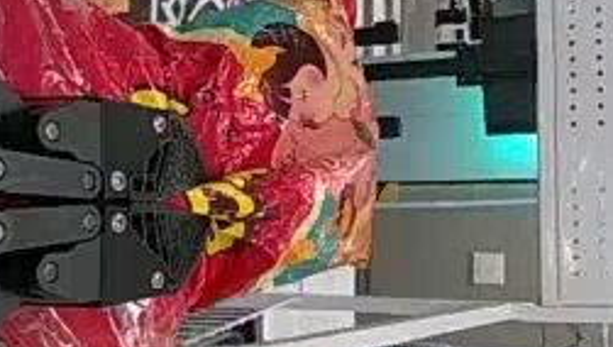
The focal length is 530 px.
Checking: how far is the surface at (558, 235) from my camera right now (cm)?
Depth: 48.5 cm.
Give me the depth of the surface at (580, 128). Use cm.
48.7 cm.
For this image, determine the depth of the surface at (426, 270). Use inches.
The camera is 82.6 in from the surface at (426, 270).
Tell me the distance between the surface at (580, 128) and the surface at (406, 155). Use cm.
Estimated: 170.9 cm.
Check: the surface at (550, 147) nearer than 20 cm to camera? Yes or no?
No
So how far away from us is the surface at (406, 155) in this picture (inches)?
About 86.1 in from the camera.
